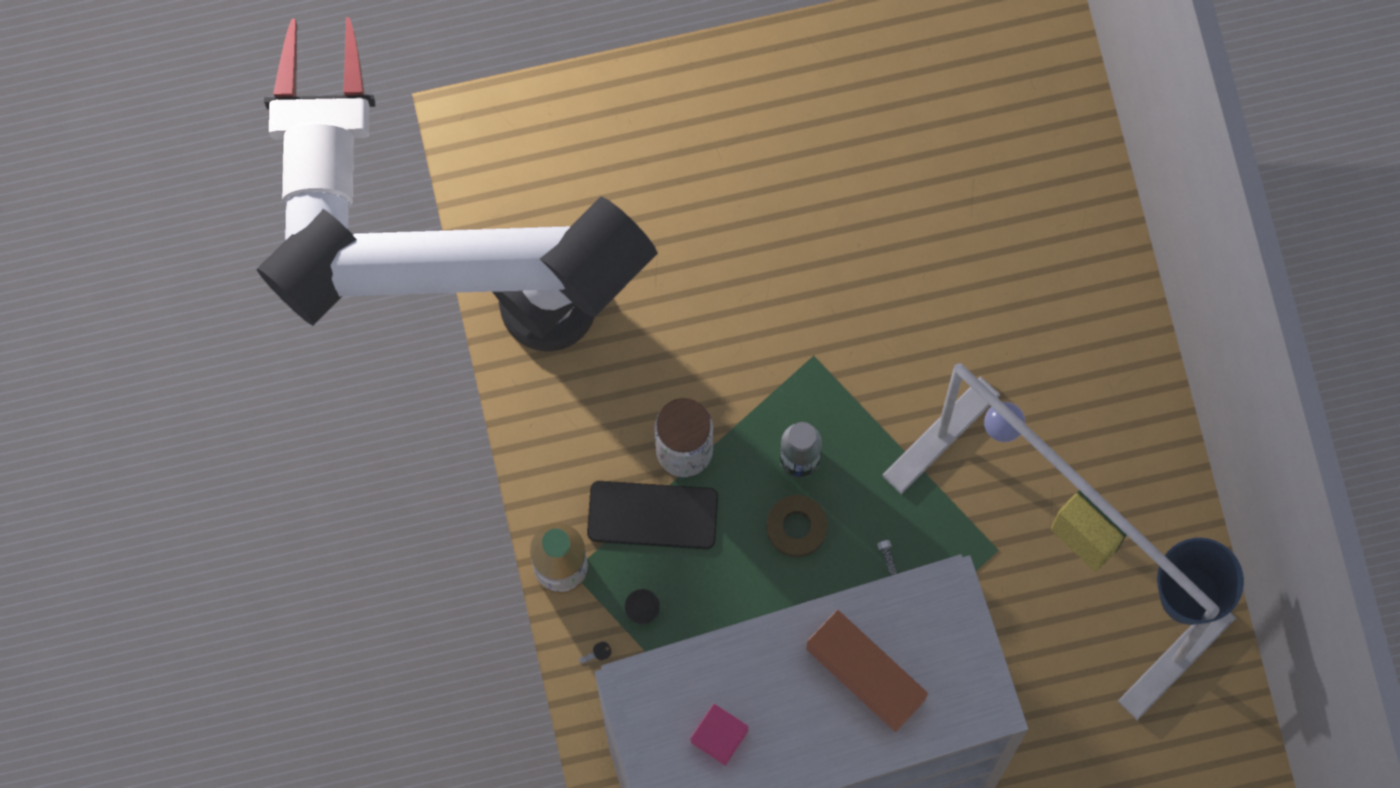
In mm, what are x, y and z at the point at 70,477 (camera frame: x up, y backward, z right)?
(-114, -5334, -862)

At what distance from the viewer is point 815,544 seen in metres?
4.349

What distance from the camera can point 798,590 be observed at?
171.53 inches

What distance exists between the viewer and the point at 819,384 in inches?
173.61

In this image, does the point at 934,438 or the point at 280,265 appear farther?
the point at 934,438

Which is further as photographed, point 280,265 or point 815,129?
point 815,129

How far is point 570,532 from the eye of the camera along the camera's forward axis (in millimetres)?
4250

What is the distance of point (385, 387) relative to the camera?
5.361m

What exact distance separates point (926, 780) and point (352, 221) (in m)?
1.700

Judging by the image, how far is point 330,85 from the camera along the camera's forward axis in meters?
5.458

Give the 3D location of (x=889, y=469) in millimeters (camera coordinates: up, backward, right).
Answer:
(-85, -4376, 213)

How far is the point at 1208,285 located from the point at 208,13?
73.22 inches

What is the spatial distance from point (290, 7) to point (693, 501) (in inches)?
55.73

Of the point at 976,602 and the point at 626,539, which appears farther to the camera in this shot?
the point at 626,539

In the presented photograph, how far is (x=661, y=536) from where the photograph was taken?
4363mm

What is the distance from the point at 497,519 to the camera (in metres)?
5.320

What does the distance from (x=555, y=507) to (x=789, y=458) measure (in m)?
0.280
